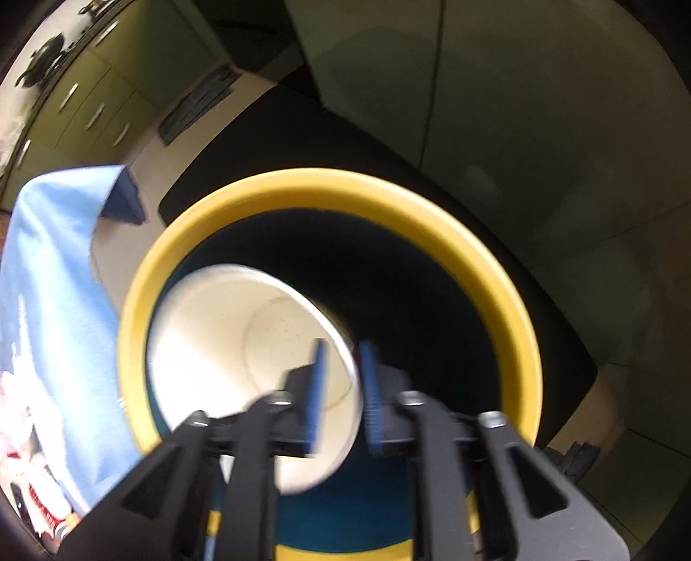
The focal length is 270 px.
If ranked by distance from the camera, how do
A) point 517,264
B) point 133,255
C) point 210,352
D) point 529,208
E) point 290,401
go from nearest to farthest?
point 290,401 < point 210,352 < point 529,208 < point 517,264 < point 133,255

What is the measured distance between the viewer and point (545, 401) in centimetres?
57.5

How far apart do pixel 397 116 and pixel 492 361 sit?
24.66 inches

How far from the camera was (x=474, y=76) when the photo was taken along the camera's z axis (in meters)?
0.276

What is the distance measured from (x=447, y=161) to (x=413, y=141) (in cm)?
10.7

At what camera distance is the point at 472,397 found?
115 millimetres

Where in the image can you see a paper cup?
(225, 345)

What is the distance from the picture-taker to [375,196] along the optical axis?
103 millimetres

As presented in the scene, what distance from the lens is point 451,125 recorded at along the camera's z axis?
16.97 inches

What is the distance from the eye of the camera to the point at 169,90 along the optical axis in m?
0.896

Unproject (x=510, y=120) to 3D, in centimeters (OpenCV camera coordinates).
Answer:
(26.3, -25.5, 29.7)

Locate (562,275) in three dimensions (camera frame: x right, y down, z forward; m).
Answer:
(0.531, -0.015, 0.482)

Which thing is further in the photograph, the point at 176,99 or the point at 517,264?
the point at 176,99

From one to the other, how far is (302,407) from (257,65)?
120.1cm

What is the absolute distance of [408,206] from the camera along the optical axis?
10.0 cm

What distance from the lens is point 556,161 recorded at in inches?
10.98

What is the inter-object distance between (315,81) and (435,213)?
31.83 inches

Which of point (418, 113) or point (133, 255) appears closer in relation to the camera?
point (418, 113)
